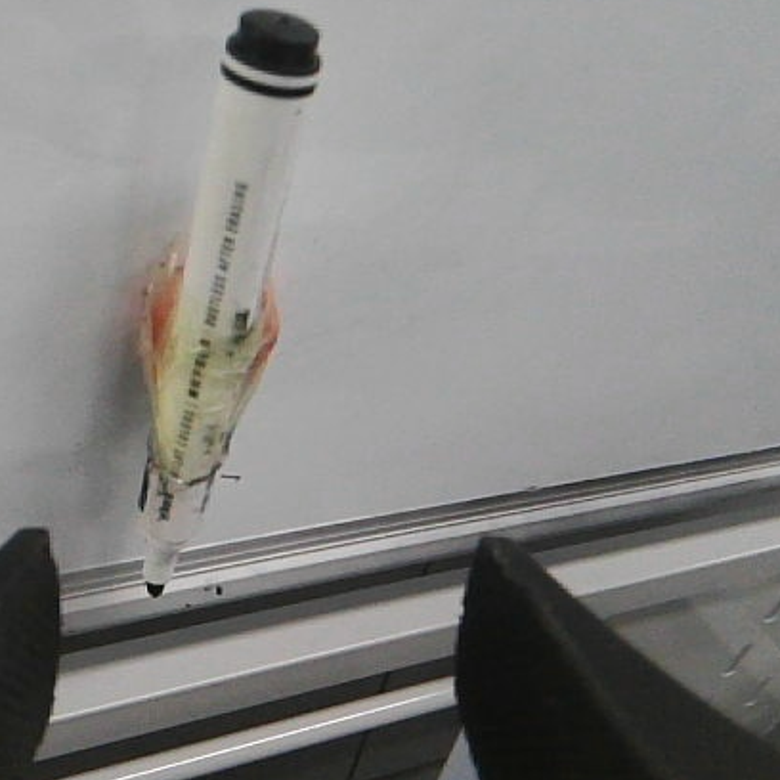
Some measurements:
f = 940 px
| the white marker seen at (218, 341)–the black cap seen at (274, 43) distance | 5.7 centimeters |
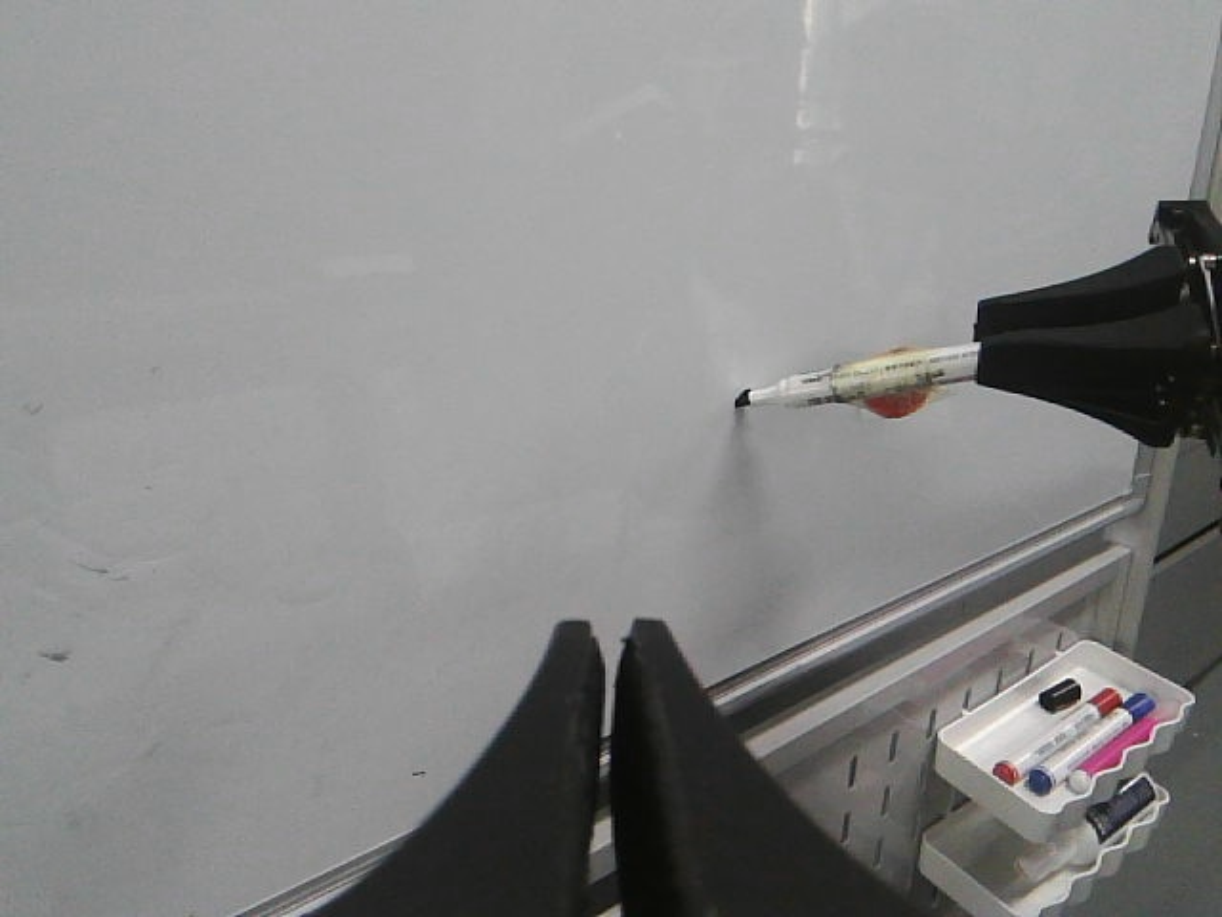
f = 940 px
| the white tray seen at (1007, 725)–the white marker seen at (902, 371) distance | 40.7 centimeters |
